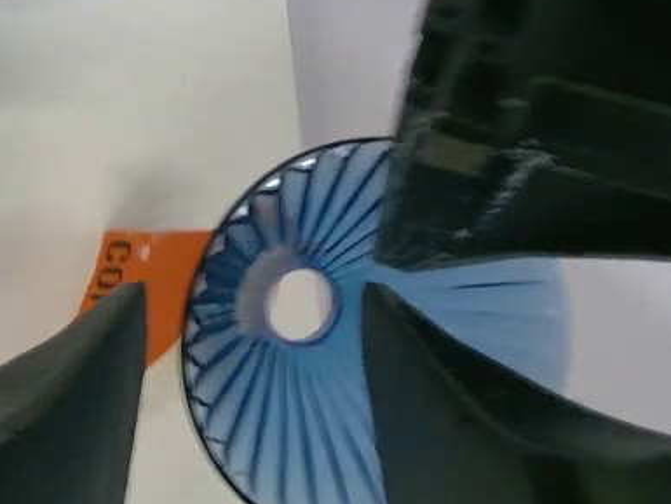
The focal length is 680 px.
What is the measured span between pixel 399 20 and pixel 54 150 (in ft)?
1.171

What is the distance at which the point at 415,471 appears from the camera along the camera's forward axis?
95 mm

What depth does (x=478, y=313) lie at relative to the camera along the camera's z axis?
7.35 inches

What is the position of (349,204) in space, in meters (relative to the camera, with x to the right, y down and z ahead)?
(0.003, -0.012, 0.176)

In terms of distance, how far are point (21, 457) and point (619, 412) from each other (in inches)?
25.18

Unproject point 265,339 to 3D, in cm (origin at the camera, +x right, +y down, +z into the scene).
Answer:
(-2.0, 2.5, 19.7)

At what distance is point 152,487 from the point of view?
0.535 metres

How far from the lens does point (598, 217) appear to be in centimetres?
14.8

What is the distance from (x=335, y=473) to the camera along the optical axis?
18.8 centimetres

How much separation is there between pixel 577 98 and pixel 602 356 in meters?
0.576

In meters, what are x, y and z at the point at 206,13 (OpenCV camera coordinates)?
(-0.112, -0.208, 0.574)

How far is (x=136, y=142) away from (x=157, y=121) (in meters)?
0.029

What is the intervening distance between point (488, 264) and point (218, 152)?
44.1cm

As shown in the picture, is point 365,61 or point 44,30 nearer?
point 44,30

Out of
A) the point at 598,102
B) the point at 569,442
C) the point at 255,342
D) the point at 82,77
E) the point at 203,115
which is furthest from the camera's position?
the point at 203,115

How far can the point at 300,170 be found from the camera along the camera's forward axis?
158 mm

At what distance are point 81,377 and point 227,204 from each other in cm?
52.7

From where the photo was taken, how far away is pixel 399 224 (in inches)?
6.72

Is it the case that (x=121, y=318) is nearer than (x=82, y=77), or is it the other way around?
(x=121, y=318)

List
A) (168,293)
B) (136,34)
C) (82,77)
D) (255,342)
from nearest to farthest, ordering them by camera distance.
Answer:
(255,342) → (168,293) → (82,77) → (136,34)

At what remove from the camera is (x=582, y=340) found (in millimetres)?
632

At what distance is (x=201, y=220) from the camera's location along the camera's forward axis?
57.7 cm

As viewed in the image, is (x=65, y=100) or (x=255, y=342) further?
(x=65, y=100)
